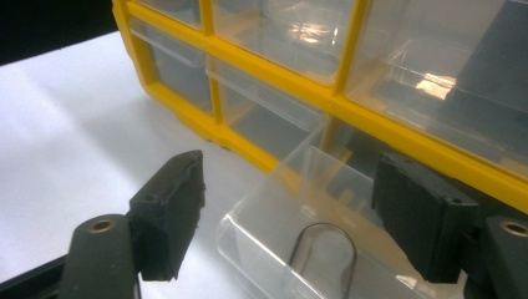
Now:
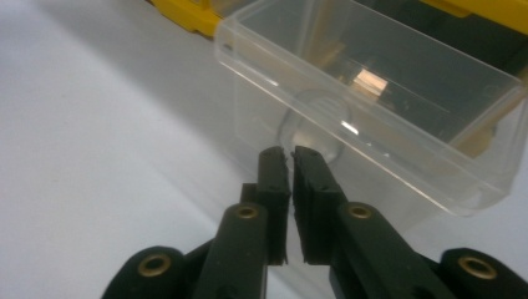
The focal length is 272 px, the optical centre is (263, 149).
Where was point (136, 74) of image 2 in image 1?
hidden
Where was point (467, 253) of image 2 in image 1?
on the gripper
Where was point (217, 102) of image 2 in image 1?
hidden
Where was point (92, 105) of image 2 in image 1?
hidden
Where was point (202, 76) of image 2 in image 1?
[216, 190]
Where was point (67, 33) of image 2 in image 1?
[100, 150]
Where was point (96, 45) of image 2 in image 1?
[123, 162]
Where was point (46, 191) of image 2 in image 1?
out of view
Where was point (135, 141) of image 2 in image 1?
hidden
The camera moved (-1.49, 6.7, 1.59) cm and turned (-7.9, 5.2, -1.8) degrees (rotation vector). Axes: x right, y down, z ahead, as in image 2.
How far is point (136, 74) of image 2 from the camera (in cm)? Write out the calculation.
Match in image 1: hidden, so can't triangulate
Depth: about 23.3 cm
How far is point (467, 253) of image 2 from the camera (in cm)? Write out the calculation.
Match in image 1: it moves with the camera, so can't triangulate
Depth: about 5.7 cm
